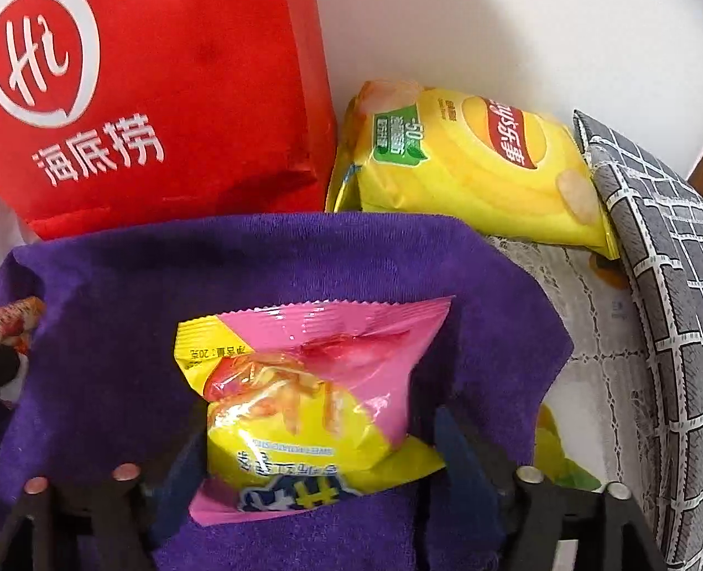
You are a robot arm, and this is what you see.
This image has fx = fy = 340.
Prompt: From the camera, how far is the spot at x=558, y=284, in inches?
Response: 6.9 inches from the camera.

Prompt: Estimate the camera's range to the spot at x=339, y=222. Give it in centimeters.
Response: The spot at x=339, y=222 sits about 15.9 centimeters away.

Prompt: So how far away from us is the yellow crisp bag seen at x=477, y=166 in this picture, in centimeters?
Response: 17.0 centimeters, roughly.

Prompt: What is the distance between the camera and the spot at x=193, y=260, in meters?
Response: Around 0.174 meters.

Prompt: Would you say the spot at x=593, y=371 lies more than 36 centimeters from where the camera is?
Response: Nope

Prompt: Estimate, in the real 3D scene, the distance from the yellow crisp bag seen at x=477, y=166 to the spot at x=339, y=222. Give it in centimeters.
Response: Looks like 8.3 centimeters.

